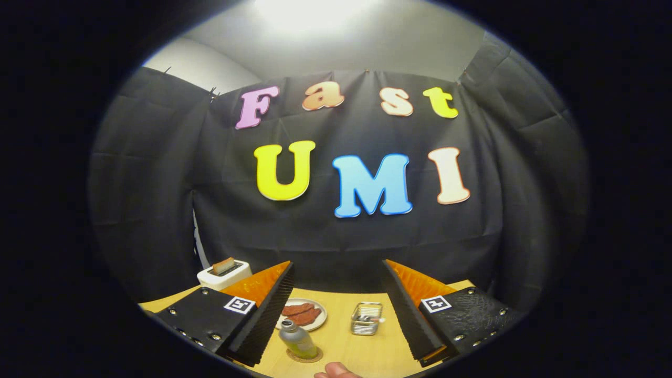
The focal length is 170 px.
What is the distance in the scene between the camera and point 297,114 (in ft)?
2.489

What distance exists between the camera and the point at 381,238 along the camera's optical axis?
0.672 metres

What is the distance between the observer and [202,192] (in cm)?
78.7

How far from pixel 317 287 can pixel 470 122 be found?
1.254 metres

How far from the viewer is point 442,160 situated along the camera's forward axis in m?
0.661

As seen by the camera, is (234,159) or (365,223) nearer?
(365,223)

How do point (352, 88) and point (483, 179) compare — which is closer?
point (483, 179)

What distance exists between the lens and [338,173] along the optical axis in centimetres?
71.1

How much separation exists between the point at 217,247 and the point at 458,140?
1.433 meters

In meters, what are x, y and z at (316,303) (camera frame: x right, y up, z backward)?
(-0.077, -0.402, -0.453)

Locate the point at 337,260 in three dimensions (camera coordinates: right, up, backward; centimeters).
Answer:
(-1.1, -31.2, -68.4)

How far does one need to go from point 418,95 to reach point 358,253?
37.90 inches

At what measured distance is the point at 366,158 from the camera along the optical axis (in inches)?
27.77

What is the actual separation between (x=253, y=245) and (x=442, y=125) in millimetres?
1155

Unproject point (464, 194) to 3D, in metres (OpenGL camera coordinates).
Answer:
(0.570, 0.008, -0.635)

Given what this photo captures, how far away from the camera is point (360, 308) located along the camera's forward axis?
0.411 meters

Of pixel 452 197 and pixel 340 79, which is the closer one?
pixel 452 197

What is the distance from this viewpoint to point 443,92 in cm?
69.7

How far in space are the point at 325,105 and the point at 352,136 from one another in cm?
25.9

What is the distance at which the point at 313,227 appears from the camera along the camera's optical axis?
0.704 metres

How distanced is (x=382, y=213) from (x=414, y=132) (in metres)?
0.456
